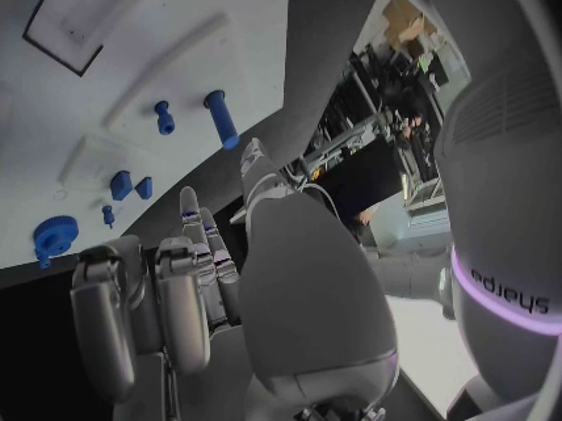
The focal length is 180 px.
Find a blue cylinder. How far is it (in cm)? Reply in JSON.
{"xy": [214, 101], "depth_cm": 14.1}
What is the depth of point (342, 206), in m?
1.30
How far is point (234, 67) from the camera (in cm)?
13.3
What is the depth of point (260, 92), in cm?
18.8
